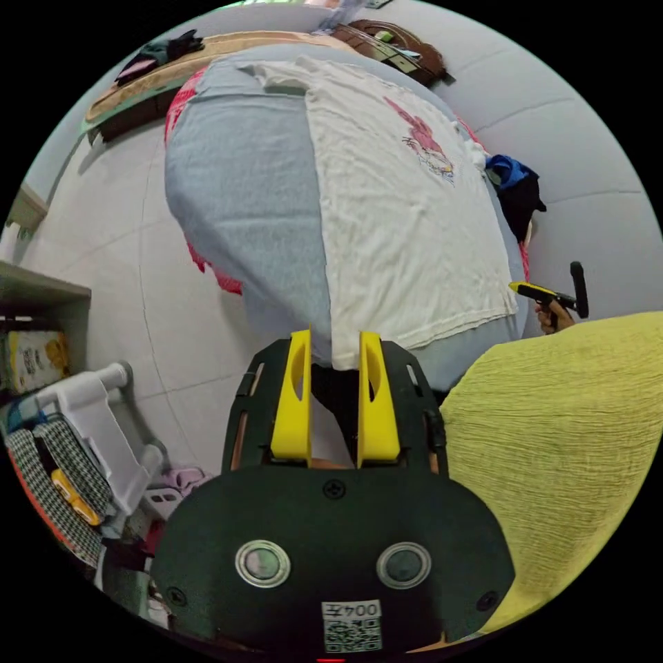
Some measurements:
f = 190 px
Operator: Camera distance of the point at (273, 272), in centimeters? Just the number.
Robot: 17.2
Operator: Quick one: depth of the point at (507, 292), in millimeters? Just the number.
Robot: 410
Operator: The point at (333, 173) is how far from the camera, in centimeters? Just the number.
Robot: 19.2
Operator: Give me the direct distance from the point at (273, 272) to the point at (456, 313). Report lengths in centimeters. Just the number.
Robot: 28.7
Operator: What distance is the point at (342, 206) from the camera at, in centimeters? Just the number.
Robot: 19.8
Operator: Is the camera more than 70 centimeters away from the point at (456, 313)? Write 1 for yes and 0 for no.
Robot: 0
